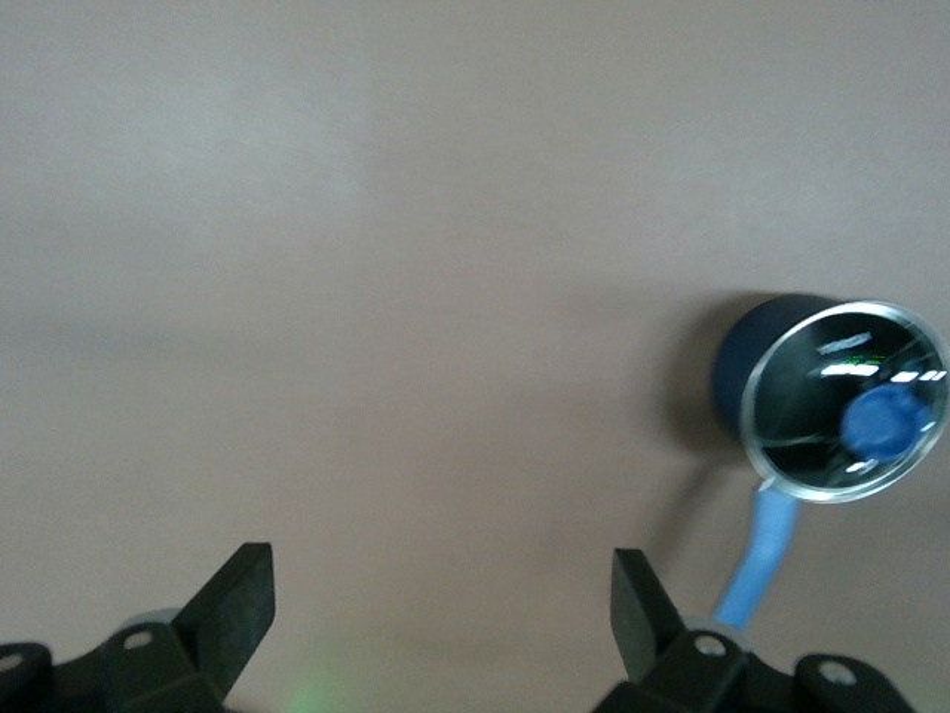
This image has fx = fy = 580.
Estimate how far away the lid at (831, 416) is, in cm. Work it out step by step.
Actual size ≈ 17.7 cm
Edges: (769, 479), (924, 324)
Size in pixels = √((924 - 769)² + (479 - 324)²) = 219 px
Distance from the camera = focal length × actual size / size in pixels = 580 × 17.7 / 219 = 46.9 cm
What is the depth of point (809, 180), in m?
0.512
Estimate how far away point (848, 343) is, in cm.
47.9
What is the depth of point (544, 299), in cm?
53.3
